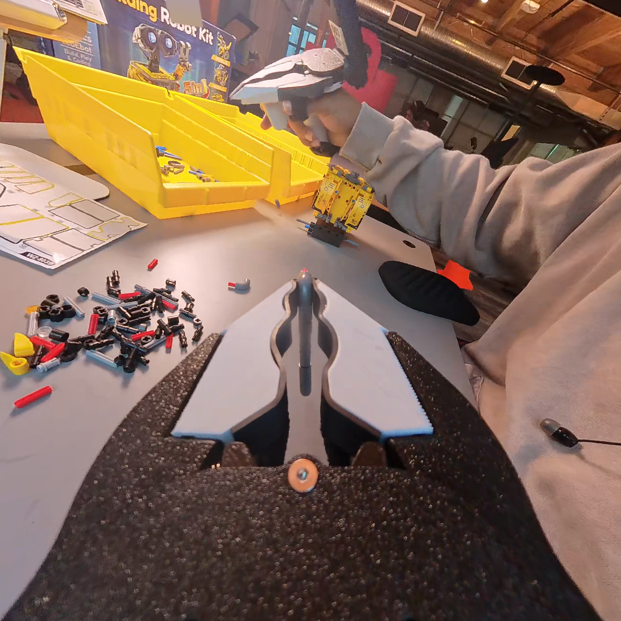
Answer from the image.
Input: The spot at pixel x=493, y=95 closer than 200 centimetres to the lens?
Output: Nope
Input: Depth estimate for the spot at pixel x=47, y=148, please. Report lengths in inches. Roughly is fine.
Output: 15
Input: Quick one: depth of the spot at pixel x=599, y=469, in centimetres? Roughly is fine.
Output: 17
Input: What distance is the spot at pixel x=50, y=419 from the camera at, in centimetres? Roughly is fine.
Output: 15
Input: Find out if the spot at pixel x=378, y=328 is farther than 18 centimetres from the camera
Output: Nope
